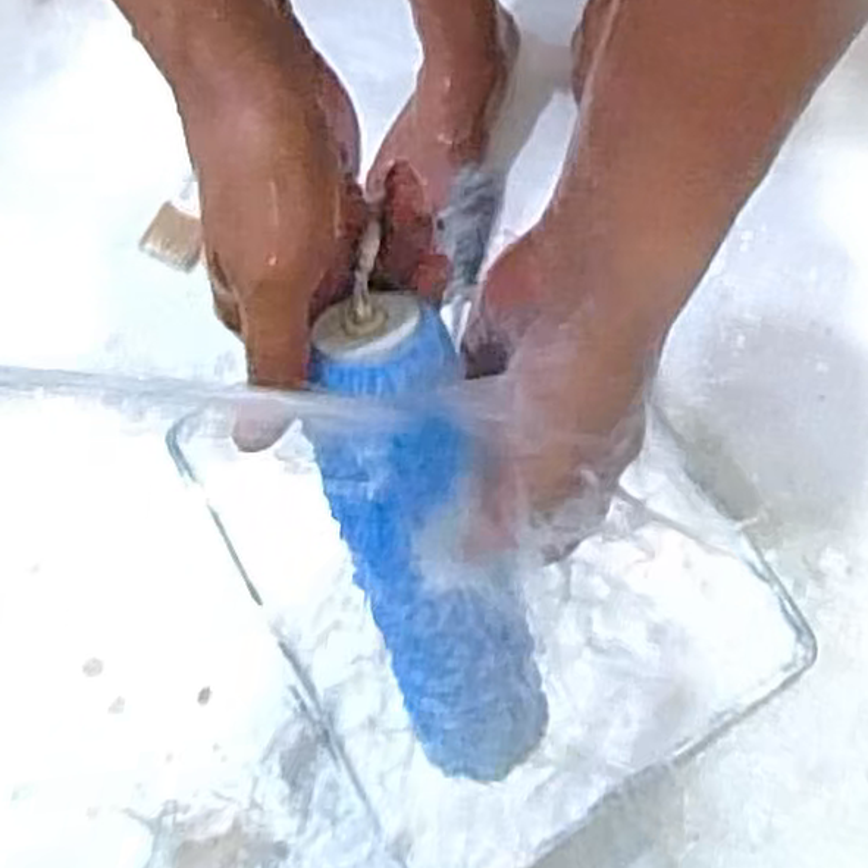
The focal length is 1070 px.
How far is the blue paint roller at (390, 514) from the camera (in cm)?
42.1
